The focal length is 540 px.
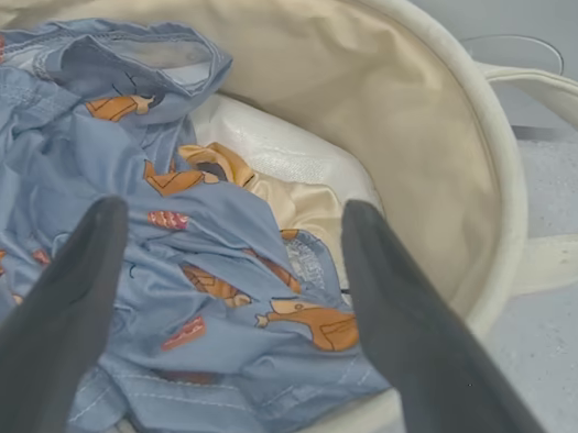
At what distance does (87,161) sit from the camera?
0.868 feet

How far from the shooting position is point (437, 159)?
0.284m

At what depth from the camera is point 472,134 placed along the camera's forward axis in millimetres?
258

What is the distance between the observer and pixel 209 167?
299 mm

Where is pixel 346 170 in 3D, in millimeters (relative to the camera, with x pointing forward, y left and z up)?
(346, -35, 28)

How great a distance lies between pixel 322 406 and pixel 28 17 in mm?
248

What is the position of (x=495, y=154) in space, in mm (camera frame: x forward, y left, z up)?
(244, -90, 27)

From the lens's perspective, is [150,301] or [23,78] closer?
[150,301]

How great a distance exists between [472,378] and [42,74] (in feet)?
0.902

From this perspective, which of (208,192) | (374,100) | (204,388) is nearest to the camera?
(204,388)

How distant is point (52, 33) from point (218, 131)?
11.6 cm

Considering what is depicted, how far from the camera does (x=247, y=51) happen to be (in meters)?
0.322

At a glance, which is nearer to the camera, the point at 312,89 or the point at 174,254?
the point at 174,254

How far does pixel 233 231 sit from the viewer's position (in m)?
0.236

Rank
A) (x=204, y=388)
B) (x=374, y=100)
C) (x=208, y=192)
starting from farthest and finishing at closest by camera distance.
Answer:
(x=374, y=100)
(x=208, y=192)
(x=204, y=388)

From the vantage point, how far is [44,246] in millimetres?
244

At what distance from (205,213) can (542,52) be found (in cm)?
26.2

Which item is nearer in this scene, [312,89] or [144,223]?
[144,223]

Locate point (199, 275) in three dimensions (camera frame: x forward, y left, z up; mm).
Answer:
(228, 38, -24)

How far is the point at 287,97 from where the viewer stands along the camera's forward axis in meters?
0.358

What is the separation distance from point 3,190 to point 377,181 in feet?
0.685

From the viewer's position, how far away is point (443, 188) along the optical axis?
27.8cm

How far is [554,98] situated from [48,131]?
278 mm
